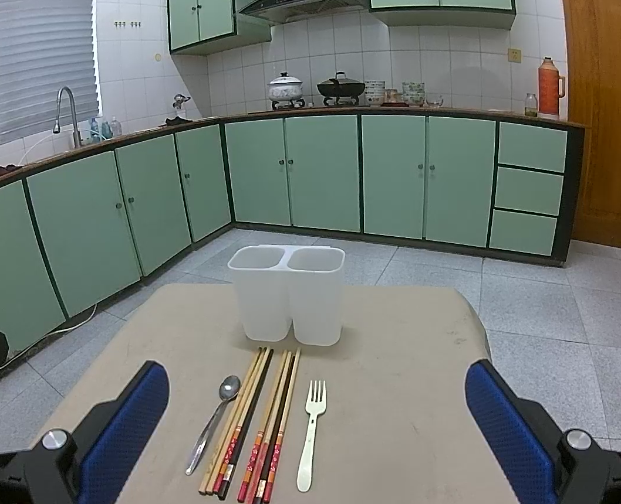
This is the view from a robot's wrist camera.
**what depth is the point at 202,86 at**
Around 2.63 m

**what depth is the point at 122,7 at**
Around 1.77 m

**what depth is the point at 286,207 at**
Around 2.25 m

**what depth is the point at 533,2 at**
Around 1.48 m

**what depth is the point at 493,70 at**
Around 1.81 m

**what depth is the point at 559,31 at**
Around 1.49 m

